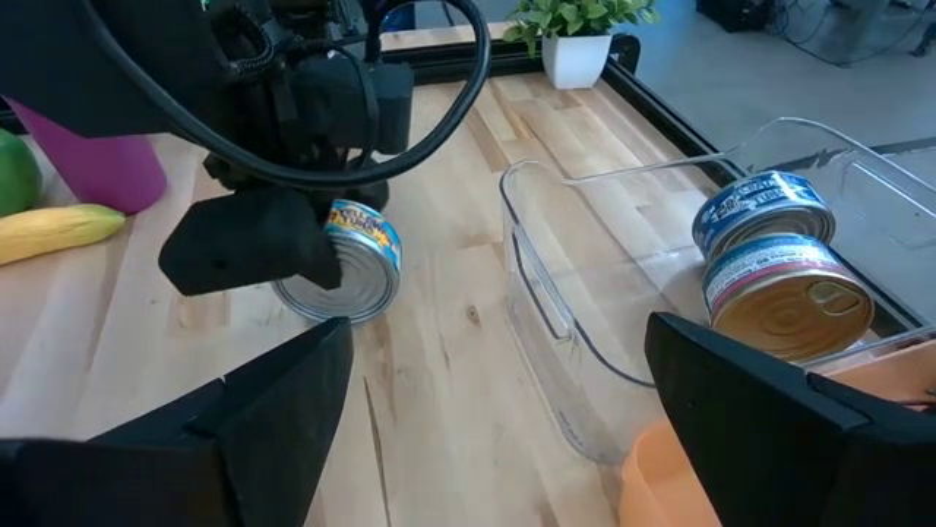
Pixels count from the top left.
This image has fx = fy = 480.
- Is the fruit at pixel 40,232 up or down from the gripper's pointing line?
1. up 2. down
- 2. down
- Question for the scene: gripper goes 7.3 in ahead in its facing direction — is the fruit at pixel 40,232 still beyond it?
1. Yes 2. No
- 1. Yes
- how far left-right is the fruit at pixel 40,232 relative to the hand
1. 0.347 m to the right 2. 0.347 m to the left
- 2. 0.347 m to the left
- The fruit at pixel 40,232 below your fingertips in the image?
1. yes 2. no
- 2. no
